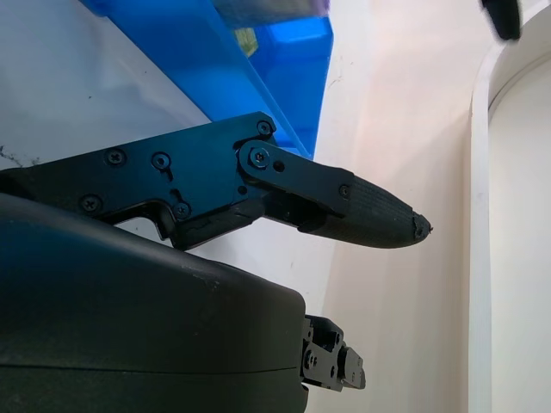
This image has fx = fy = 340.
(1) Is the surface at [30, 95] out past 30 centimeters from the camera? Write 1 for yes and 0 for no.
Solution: 0
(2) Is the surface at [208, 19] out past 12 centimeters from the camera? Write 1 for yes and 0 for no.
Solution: 1
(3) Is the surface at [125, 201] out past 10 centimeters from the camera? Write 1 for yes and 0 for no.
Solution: 0
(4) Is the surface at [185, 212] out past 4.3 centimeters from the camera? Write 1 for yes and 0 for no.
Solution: 1
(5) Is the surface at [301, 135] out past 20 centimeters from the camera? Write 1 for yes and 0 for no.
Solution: 1
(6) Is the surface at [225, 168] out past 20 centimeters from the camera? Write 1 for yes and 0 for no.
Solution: 0
